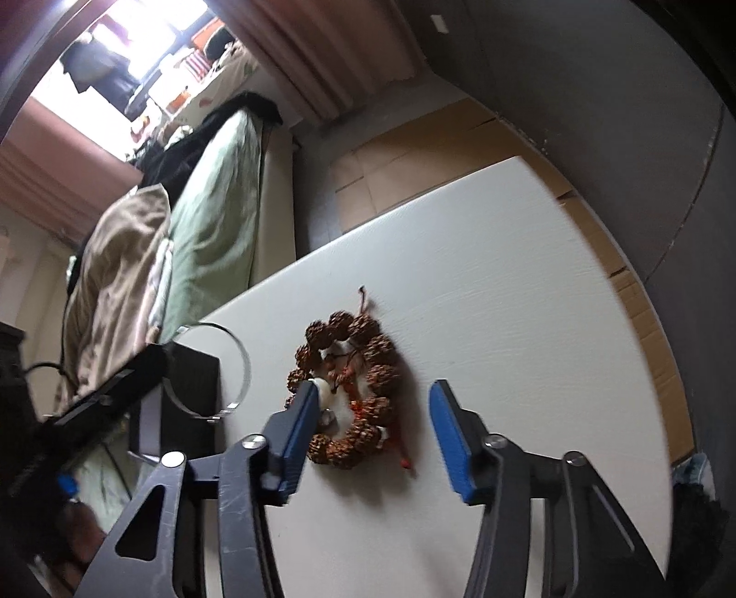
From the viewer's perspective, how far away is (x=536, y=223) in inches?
5.82

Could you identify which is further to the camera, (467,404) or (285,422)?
(467,404)

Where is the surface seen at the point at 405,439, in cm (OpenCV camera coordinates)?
(1.9, 6.9, 14.6)

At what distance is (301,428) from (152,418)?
0.914ft

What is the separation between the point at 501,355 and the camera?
13.7 centimetres

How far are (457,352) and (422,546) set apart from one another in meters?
0.115

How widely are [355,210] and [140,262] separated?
0.678m

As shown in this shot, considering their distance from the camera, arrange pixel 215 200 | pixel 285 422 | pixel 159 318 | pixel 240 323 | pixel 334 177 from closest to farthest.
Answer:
pixel 285 422
pixel 240 323
pixel 159 318
pixel 215 200
pixel 334 177

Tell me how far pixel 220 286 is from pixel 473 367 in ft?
1.543

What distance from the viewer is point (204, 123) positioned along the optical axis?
2.544ft

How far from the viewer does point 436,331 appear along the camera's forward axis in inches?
6.32

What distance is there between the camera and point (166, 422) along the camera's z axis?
177 millimetres

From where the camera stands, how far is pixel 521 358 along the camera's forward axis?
131 millimetres

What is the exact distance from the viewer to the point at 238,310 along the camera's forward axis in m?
0.261

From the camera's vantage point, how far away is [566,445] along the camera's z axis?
0.104m

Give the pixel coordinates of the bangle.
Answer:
[239,368]

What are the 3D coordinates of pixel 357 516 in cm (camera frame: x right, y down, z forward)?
(-0.9, 12.1, 14.1)

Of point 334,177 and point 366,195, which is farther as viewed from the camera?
point 334,177

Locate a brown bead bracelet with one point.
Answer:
[354,391]
